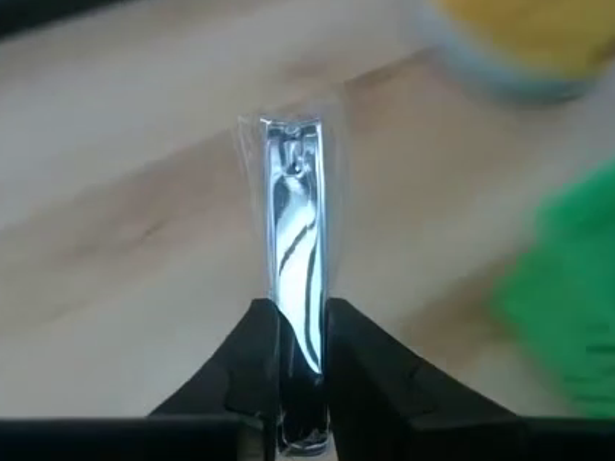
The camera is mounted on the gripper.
* **the surface at (x=576, y=26) to the surface at (x=281, y=362) depth separation (cm):** 10.8
* **depth of the surface at (x=438, y=284) (cm):** 18.4
* **the surface at (x=543, y=214) or the surface at (x=3, y=255) in front:** surface at (x=543, y=214)
* **the surface at (x=348, y=279) range from camera (cm):** 17.8
